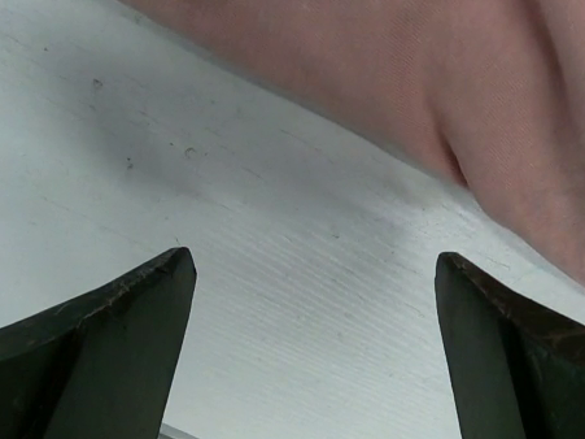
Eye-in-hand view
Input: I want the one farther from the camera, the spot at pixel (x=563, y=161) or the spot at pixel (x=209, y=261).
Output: the spot at pixel (x=209, y=261)
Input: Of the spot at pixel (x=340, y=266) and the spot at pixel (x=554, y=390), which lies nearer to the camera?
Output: the spot at pixel (x=554, y=390)
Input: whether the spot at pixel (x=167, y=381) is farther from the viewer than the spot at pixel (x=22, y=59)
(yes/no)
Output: no
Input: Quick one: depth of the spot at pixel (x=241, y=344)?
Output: 208mm
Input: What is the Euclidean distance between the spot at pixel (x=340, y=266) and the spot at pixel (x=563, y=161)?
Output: 82mm
